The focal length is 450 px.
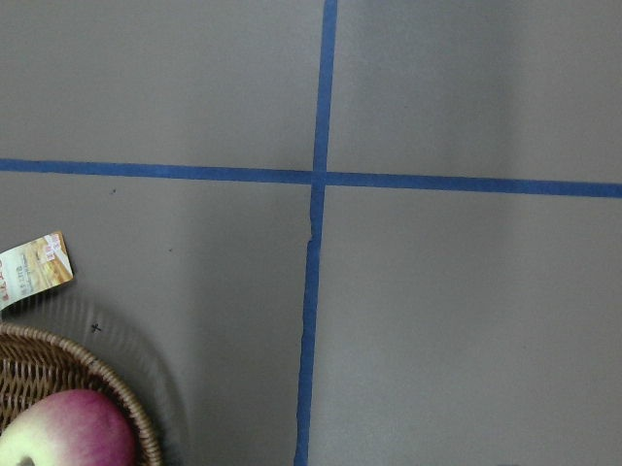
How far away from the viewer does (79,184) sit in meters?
0.35

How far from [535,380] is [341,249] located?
162mm

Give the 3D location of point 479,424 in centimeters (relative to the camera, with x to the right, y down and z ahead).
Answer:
(11.8, 13.6, 31.6)

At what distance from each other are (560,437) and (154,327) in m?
0.30

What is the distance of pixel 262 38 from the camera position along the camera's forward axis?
0.34 metres

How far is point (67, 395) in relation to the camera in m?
0.30

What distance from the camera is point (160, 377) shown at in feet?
1.12

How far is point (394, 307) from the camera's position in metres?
0.32

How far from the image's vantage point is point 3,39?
362 mm

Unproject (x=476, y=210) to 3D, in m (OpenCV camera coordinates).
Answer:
(0.116, -0.015, 0.318)

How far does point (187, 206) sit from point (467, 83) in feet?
0.74

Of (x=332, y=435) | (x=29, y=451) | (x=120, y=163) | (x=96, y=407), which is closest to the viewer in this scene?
(x=29, y=451)

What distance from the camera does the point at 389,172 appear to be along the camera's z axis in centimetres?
32.5

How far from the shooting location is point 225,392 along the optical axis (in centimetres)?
33.7

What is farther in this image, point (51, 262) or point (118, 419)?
point (51, 262)

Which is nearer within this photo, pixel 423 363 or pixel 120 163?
pixel 423 363

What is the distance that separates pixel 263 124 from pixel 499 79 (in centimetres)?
17.2

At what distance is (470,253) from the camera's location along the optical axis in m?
0.32

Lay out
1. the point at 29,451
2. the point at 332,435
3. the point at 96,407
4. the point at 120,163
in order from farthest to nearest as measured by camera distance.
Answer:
1. the point at 120,163
2. the point at 332,435
3. the point at 96,407
4. the point at 29,451

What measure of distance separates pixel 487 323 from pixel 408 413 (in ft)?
0.28

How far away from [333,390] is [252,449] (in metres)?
0.08

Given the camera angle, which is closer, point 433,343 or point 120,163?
point 433,343

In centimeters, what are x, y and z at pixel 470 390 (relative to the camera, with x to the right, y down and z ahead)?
(11.2, 11.3, 31.7)
